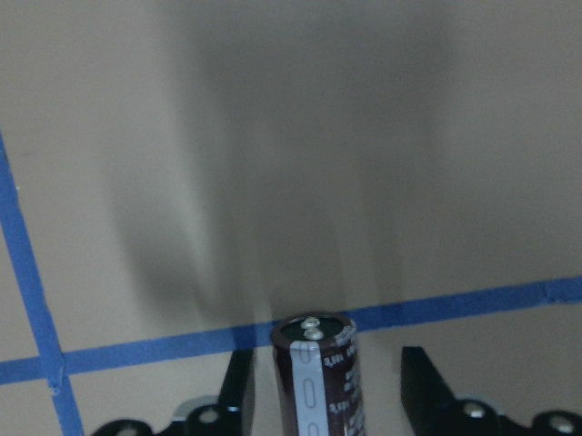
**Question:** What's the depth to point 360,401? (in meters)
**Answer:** 0.152 m

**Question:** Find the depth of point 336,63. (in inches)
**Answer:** 6.1 in

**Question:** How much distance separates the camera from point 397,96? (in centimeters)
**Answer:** 15.5 cm

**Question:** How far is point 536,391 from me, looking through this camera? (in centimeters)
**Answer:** 17.0 cm

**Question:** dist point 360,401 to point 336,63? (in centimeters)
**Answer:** 12.4 cm

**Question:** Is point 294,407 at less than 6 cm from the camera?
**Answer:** no

